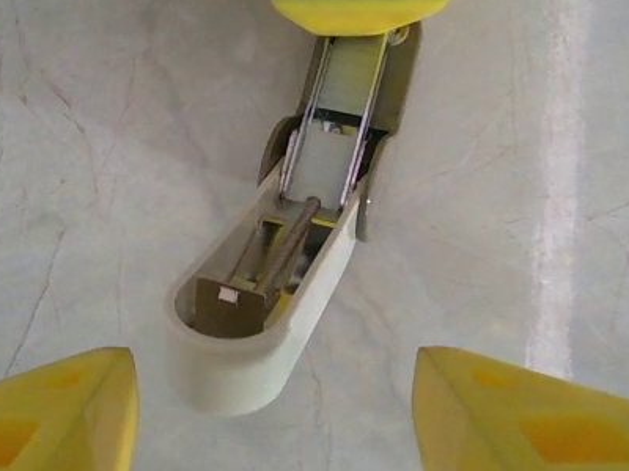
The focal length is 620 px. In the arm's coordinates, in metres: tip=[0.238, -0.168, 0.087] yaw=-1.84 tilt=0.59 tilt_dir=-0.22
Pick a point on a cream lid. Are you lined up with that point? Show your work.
Cream lid: at (233, 374)
Going straight down, the gripper lands at: (277, 373)
Gap right in the picture ≈ -0.007 m
Gap up in the picture ≈ 0.000 m
Picture right, in the arm's axes = (cos(yaw), sin(yaw)) = (cos(-1.84), sin(-1.84)) = (-0.266, -0.964)
Picture up, in the arm's axes = (-sin(yaw), cos(yaw)) = (0.964, -0.266)
Move = gap right · picture right + gap up · picture up = -0.007 · (-0.266, -0.964) + 0.000 · (0.964, -0.266) = (0.002, 0.007) m
Target = tip + move = (0.238, -0.168) + (0.002, 0.007) = (0.240, -0.161) m
Distance to move = √(0.002² + 0.007²) = 0.007 m
Lined up (within 0.02 m)? 0.007 < 0.02, so yes
